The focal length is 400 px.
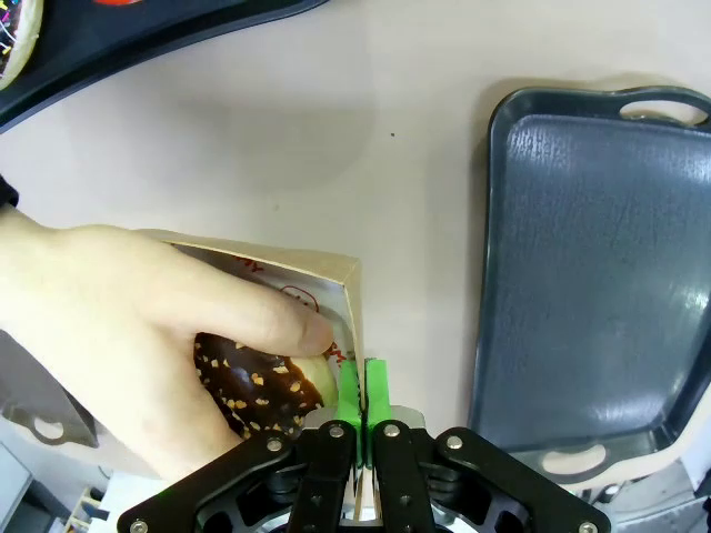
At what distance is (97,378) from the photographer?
0.123m

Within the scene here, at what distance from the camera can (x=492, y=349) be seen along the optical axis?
326 millimetres

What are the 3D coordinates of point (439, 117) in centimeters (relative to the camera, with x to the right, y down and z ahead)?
(5.5, -10.5, 24.8)

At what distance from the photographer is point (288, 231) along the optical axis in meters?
0.297

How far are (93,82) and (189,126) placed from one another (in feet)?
0.328

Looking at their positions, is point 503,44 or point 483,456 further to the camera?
point 503,44

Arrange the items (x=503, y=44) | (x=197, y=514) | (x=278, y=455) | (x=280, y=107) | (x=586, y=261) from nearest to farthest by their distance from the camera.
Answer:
(x=197, y=514)
(x=278, y=455)
(x=503, y=44)
(x=280, y=107)
(x=586, y=261)

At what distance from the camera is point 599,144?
0.238m

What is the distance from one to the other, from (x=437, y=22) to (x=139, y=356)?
0.807ft

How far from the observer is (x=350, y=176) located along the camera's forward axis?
10.75 inches

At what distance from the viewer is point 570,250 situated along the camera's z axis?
27.8 centimetres

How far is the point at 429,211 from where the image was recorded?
0.281m

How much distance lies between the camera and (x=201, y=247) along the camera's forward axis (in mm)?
142

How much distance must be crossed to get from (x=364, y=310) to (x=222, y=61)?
0.718 ft

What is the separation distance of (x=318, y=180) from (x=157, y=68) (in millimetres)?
150

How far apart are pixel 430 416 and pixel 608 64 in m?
0.349

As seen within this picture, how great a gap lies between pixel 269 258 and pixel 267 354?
3.5 cm

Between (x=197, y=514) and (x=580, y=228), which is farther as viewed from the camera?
(x=580, y=228)

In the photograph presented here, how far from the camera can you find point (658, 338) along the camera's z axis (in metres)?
0.310

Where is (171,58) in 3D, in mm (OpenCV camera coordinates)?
(-133, -156, 238)

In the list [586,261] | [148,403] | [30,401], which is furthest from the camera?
[30,401]

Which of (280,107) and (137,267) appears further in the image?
(280,107)

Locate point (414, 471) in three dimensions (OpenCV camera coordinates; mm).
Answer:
(13, 45, 85)
